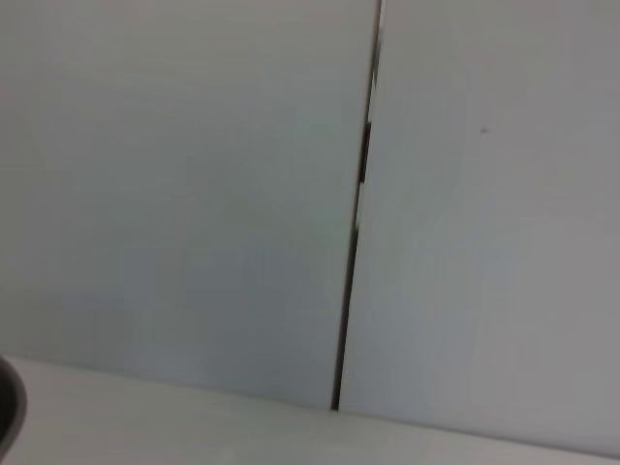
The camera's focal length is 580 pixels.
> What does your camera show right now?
I see two plain, pale grey-white panels with a narrow dark gap between them, above a pale surface, with part of a dark rounded object at the lower left edge.
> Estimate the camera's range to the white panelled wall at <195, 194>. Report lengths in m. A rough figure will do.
0.42
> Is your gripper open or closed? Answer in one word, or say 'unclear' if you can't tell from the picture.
Unclear
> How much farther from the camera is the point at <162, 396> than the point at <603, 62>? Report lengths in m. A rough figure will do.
0.07
